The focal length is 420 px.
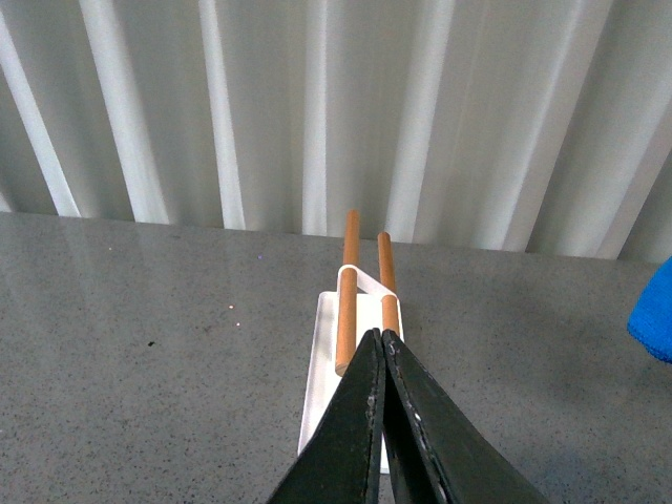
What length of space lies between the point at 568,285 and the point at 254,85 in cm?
55.0

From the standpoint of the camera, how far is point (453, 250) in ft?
2.31

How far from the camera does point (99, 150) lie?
2.293 ft

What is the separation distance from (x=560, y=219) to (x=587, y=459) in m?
0.44

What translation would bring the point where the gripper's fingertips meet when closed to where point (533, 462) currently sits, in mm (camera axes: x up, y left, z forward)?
(-164, -171, 275)

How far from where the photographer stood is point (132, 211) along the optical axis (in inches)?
28.89

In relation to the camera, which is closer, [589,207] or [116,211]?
[589,207]

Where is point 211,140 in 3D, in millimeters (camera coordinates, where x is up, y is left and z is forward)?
(189, 198, 666)

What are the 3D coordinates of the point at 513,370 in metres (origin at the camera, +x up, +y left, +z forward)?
(-0.127, -0.203, 0.475)

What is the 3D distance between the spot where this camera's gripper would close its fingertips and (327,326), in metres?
0.42

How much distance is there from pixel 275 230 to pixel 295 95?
24.0cm

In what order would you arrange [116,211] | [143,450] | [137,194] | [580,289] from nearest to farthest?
[143,450] < [580,289] < [137,194] < [116,211]

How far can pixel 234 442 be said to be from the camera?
14.92 inches

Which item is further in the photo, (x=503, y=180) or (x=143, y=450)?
(x=503, y=180)

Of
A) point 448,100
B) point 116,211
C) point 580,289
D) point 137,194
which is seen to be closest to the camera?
point 448,100

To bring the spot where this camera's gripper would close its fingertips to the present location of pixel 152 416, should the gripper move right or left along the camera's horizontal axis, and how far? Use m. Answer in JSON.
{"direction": "left", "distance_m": 0.184}

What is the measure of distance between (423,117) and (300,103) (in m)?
0.18

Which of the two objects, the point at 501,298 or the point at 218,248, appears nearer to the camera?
the point at 501,298

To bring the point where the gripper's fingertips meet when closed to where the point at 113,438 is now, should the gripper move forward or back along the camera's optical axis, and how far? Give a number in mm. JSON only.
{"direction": "forward", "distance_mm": 276}

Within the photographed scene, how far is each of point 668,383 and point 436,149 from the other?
16.06 inches

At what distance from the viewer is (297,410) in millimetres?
412

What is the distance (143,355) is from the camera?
0.47 metres

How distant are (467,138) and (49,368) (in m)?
0.62

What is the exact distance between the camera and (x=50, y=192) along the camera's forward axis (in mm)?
715

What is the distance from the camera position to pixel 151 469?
35.3cm

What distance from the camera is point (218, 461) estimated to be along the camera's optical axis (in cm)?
36.3

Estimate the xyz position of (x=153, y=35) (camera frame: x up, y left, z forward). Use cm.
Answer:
(31.2, 25.5, 58.0)
